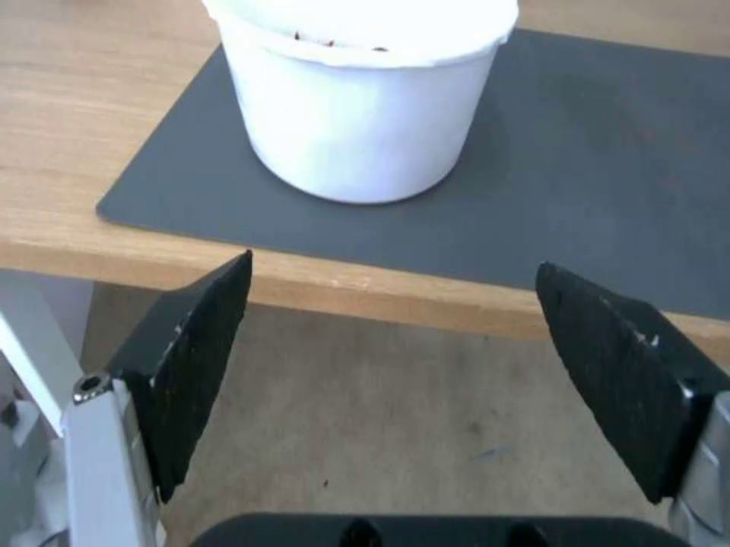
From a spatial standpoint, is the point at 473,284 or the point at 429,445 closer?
the point at 473,284

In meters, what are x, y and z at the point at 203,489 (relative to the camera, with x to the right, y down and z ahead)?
(-0.415, 0.418, 0.970)

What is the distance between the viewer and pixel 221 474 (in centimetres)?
99.2

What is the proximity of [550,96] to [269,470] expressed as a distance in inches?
36.44

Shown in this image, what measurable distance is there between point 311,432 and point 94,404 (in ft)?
3.41

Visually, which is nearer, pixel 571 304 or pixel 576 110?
pixel 571 304

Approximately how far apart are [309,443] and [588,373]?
40.03 inches

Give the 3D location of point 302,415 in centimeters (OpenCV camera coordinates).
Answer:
(-17.4, 30.3, 108.7)

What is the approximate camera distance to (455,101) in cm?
24.9

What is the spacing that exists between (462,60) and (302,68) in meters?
0.10

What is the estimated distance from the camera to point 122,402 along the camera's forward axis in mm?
73

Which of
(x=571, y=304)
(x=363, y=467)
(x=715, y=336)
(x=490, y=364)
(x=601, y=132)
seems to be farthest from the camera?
(x=490, y=364)

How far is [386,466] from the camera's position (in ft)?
3.29

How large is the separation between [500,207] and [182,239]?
238mm

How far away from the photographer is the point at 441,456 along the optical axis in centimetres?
101.8

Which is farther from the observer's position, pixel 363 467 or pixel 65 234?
pixel 363 467

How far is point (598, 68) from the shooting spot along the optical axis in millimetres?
462

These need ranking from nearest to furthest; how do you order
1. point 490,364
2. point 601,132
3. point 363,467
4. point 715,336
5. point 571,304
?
point 571,304, point 715,336, point 601,132, point 363,467, point 490,364

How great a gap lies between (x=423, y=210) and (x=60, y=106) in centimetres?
32.5

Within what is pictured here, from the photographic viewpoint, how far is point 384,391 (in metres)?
1.13

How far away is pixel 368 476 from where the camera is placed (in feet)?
3.25

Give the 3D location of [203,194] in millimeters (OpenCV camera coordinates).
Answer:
(-119, -47, 279)

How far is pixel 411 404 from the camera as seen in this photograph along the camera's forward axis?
1100mm
